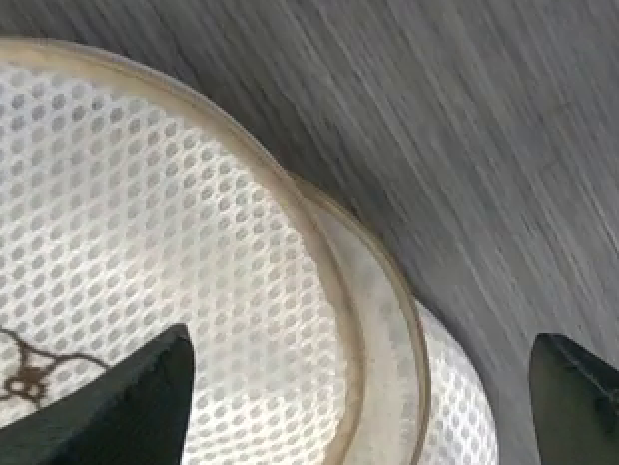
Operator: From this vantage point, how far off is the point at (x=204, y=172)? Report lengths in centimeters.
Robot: about 19 cm
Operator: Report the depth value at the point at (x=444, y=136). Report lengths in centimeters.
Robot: about 21 cm
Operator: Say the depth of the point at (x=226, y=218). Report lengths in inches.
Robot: about 8 in
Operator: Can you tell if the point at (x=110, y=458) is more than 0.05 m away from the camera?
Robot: yes
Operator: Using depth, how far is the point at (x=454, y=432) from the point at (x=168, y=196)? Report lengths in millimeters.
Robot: about 109 mm
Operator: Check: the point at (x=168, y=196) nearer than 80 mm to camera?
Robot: no
